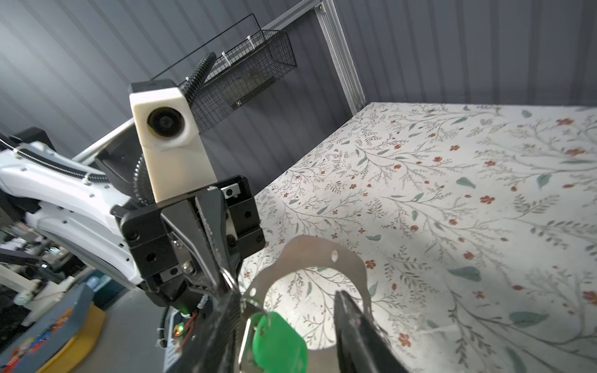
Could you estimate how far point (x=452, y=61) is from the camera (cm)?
49.7
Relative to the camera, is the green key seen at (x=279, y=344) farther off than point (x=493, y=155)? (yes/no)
no
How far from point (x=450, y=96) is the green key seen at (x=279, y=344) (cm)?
68.7
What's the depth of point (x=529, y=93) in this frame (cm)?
42.0
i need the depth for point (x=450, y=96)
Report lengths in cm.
55.1
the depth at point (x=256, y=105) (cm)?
71.6
